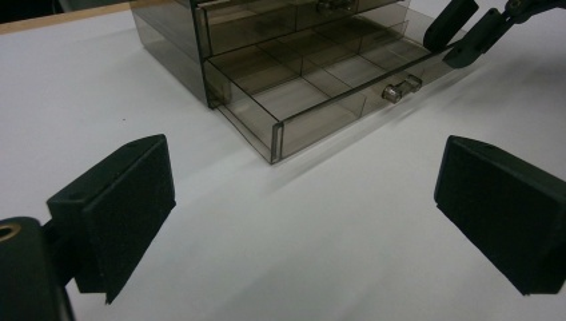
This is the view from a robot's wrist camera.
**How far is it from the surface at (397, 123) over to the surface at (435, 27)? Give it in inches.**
3.2 inches

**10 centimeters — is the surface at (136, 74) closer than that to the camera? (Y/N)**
N

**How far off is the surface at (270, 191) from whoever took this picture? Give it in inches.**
6.4 inches

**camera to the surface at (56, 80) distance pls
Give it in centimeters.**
23.7 centimeters

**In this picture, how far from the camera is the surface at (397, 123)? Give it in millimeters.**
210 millimeters

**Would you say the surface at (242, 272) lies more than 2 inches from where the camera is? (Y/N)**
Y

